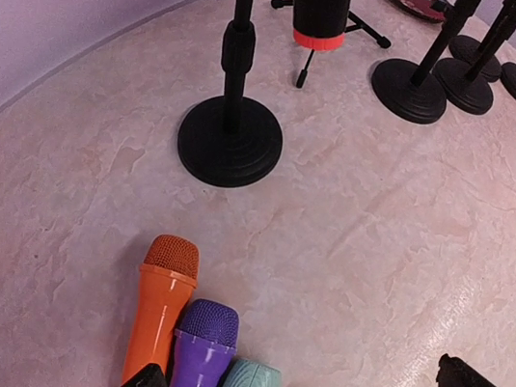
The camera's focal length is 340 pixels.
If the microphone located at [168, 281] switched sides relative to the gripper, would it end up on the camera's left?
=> No.
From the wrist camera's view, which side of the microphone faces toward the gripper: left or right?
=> Right.
